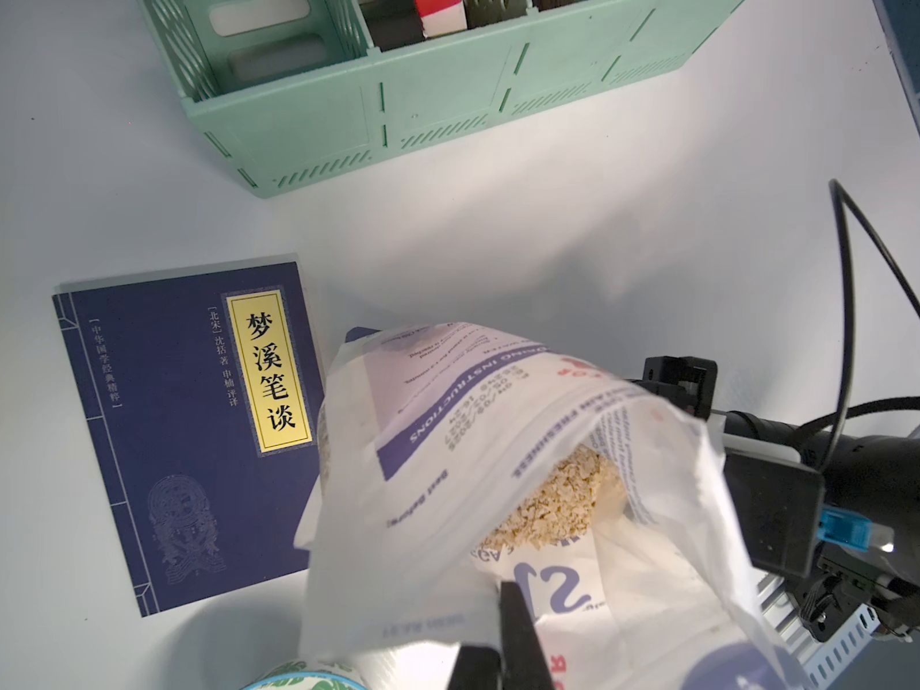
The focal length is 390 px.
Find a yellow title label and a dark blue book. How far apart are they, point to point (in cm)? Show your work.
Yellow title label: at (271, 382), depth: about 24.5 cm
Dark blue book: at (191, 353), depth: about 23.4 cm
Gap across the image: about 4.6 cm
Depth gap = 24.5 - 23.4 = 1.1 cm
Straight-line distance = sqrt(gap across the image^2 + depth gap^2) = sqrt(4.6^2 + 1.1^2) = 4.7 cm
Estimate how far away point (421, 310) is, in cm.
26.9
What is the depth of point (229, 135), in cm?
17.5
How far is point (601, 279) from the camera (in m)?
0.30
